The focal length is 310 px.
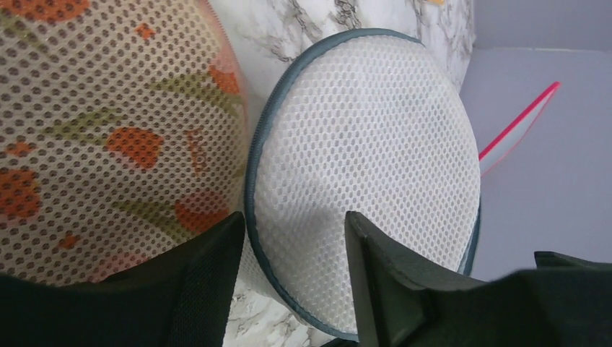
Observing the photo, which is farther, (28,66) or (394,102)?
(394,102)

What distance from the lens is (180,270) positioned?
0.078 meters

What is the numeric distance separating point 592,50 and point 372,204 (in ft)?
3.002

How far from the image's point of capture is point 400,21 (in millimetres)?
394

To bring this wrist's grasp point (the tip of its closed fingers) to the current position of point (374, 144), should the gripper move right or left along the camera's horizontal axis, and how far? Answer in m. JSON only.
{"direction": "right", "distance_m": 0.040}

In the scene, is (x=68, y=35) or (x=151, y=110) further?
(x=151, y=110)

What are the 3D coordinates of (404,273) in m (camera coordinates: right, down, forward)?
(0.023, 0.023, 0.073)

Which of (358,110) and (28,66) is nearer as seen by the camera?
(28,66)

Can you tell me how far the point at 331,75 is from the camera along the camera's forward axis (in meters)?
0.137

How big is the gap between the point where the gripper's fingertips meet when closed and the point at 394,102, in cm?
7.8

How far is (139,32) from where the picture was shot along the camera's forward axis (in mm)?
110

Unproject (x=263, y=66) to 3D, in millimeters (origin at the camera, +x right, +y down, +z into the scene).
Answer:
(-33, -79, 222)

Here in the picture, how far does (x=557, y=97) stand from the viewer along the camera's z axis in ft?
2.443

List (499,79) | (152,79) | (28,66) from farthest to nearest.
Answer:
(499,79), (152,79), (28,66)

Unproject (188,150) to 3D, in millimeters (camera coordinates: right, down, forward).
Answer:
(-54, -12, 140)

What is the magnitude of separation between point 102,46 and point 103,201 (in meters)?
0.057

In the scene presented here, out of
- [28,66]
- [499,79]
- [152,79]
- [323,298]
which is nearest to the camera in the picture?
[28,66]

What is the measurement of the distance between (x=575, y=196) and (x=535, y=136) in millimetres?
162

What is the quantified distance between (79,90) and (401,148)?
14.2 cm

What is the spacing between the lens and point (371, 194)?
0.514ft

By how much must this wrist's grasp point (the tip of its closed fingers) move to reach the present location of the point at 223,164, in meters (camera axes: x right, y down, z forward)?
(-0.035, -0.025, 0.005)

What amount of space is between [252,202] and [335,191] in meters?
0.040

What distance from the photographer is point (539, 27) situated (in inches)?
28.31

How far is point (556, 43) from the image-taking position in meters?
0.748

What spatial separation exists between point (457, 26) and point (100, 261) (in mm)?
719

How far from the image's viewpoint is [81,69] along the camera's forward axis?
0.100 metres

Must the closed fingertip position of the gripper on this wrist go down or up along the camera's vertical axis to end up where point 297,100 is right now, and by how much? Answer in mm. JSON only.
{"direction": "up", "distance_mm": 50}
